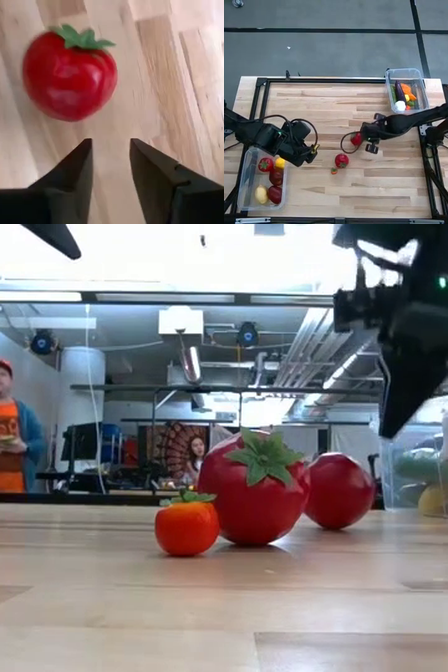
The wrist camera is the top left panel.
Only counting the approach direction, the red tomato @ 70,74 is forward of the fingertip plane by 36 mm.
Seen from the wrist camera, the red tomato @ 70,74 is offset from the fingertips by 27 mm to the left.
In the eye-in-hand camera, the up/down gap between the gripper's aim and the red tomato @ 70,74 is 32 mm up.
